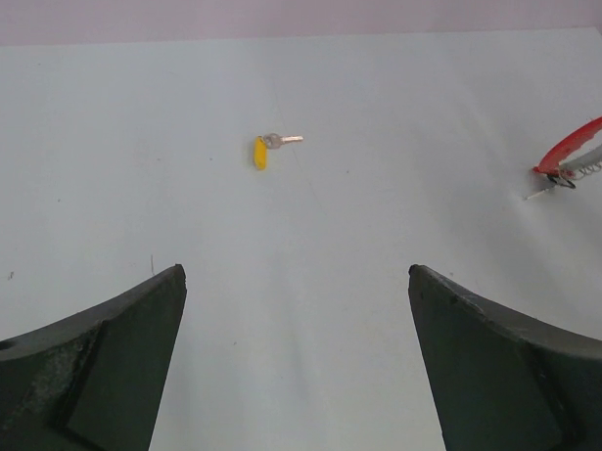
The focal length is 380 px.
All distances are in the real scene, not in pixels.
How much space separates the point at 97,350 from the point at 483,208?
19.94 inches

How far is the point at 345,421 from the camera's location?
13.91 inches

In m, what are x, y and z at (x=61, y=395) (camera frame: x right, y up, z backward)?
(-0.046, -0.033, -0.073)

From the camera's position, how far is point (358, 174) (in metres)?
0.51

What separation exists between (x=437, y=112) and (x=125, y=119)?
0.45 m

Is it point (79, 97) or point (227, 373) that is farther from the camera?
point (79, 97)

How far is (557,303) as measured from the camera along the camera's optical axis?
44.0 cm

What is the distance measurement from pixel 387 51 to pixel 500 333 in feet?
2.18

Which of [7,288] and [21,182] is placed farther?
[21,182]

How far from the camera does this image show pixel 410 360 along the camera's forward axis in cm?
38.9

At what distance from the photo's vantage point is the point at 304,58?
0.62m

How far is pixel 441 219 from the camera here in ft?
1.59

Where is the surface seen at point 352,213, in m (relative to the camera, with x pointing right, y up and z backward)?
(0.065, 0.014, -0.477)

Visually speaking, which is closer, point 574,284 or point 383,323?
point 383,323

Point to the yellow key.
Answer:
[259,153]

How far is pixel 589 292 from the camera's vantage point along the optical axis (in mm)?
451

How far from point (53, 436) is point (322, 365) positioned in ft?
1.08

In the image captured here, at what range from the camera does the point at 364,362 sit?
1.257ft
